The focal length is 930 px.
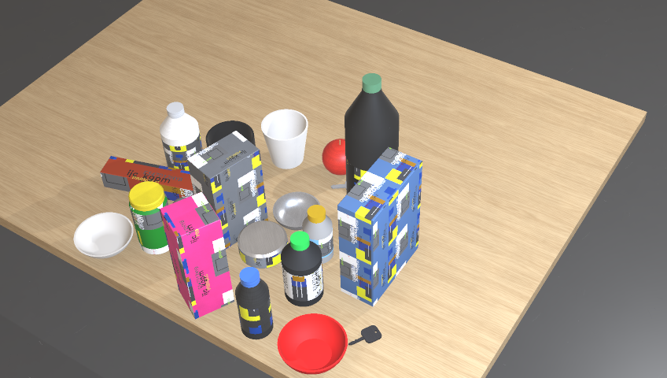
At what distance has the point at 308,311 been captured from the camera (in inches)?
59.74

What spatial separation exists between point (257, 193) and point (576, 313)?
1158 mm

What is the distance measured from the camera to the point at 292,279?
1477mm

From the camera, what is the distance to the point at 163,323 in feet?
7.966

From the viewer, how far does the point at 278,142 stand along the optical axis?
1.688m

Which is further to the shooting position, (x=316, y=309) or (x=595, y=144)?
(x=595, y=144)

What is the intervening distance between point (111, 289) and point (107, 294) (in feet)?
0.058

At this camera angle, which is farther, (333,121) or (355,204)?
(333,121)

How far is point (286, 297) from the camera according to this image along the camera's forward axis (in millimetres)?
1533

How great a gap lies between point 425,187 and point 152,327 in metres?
1.023

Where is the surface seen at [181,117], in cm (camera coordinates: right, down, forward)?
(-27.0, -12.6, 165.4)

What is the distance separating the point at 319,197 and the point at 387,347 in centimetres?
34.8

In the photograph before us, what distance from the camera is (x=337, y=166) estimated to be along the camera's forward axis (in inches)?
66.71

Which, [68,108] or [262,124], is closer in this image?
[262,124]

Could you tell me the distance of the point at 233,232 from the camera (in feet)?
5.262

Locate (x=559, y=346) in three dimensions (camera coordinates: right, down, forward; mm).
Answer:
(567, 396, 2339)

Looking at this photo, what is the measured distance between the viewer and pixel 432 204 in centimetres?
167.5
